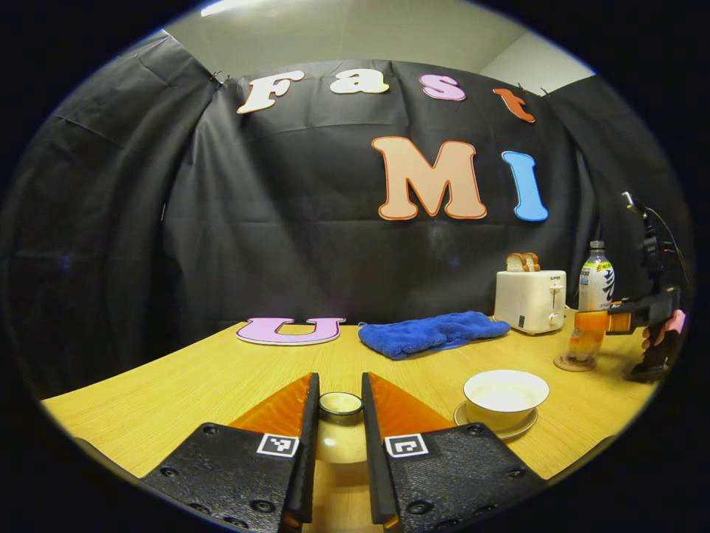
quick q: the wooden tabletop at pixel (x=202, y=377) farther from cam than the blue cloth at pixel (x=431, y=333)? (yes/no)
no
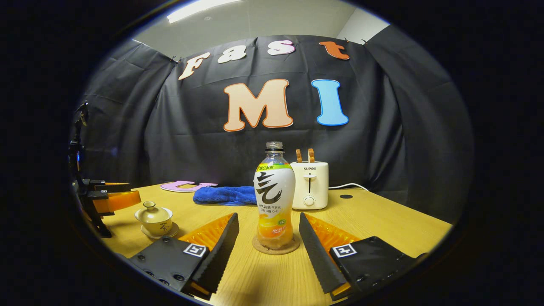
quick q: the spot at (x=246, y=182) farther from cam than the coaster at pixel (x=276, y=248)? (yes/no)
yes
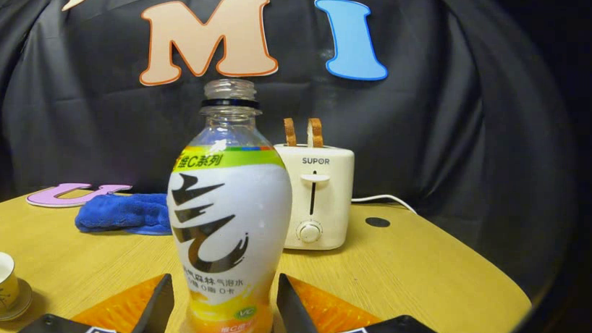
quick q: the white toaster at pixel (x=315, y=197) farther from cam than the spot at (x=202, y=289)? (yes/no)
yes
